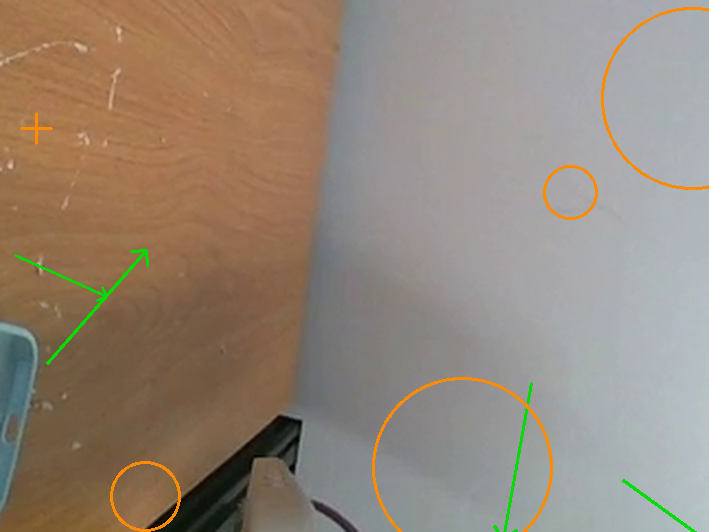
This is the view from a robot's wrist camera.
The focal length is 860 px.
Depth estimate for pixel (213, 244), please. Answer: ~21.2 inches
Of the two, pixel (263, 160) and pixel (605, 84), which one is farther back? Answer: pixel (605, 84)
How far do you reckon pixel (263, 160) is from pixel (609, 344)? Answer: ~14.8 inches
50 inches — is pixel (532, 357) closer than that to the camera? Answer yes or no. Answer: yes
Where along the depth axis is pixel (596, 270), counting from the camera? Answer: ~31.4 inches
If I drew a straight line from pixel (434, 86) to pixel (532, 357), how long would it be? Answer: ~10.5 inches
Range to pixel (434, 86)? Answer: ~32.1 inches
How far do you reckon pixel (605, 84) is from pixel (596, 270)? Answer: ~6.5 inches
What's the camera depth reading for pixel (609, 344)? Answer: ~31.4 inches
